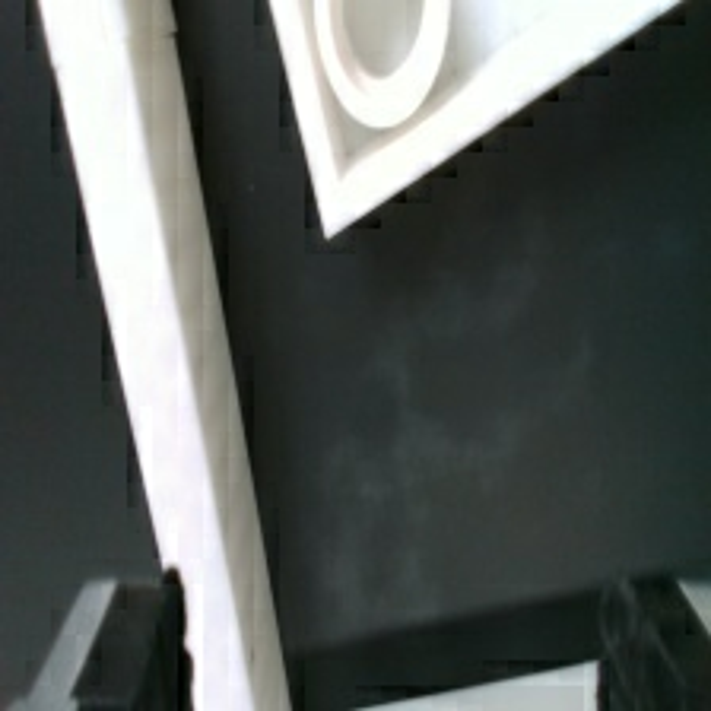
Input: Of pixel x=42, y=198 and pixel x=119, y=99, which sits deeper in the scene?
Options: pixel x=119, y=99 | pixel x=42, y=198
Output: pixel x=42, y=198
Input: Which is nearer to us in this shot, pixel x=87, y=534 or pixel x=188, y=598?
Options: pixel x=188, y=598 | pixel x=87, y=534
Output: pixel x=188, y=598
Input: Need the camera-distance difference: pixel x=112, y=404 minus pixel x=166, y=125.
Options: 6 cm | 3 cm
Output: 3 cm
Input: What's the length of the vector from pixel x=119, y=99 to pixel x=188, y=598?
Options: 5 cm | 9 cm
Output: 9 cm
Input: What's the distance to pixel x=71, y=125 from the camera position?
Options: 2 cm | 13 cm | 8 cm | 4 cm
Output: 13 cm
